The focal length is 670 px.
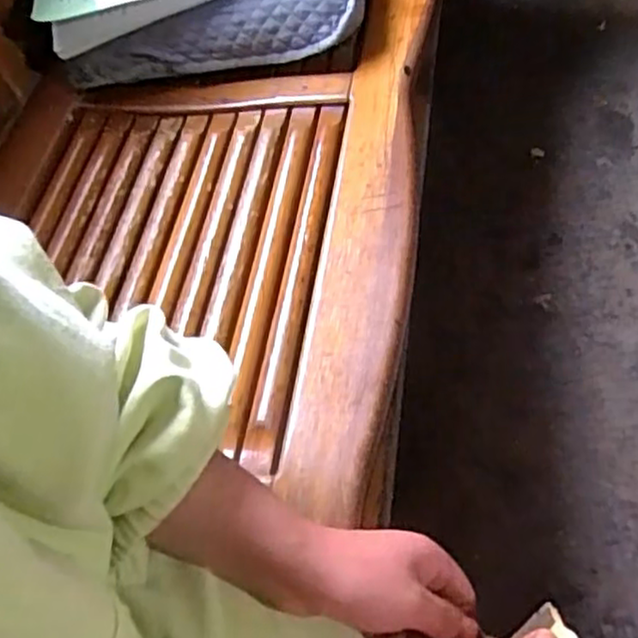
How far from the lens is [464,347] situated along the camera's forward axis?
3.051 feet

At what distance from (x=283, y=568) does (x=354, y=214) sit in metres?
0.38

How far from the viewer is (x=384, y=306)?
634 millimetres

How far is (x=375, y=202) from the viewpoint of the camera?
2.264 feet

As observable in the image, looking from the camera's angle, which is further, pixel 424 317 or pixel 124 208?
pixel 424 317

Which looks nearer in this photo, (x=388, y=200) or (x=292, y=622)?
(x=292, y=622)

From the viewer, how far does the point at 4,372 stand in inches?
9.39

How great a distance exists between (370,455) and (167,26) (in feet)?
1.82

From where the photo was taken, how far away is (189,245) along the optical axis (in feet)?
2.44

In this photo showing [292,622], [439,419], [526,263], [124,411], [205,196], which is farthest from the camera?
[526,263]

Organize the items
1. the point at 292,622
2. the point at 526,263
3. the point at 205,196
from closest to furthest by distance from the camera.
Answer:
the point at 292,622 < the point at 205,196 < the point at 526,263

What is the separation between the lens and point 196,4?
0.77m

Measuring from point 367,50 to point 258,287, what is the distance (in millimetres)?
361

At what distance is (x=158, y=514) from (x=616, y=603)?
61.9 centimetres

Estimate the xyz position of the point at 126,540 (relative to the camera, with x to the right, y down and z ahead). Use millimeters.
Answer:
(-99, 113, 381)

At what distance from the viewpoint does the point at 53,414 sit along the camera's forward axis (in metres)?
0.26

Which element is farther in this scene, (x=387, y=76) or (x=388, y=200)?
(x=387, y=76)

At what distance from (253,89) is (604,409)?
616 millimetres

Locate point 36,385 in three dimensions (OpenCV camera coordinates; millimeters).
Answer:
(-97, 21, 247)

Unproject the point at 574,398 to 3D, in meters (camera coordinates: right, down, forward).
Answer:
(0.341, 0.105, 0.896)

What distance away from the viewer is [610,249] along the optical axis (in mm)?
983

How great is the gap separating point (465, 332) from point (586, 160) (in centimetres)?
38.8

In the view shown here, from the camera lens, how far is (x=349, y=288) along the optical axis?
2.131ft
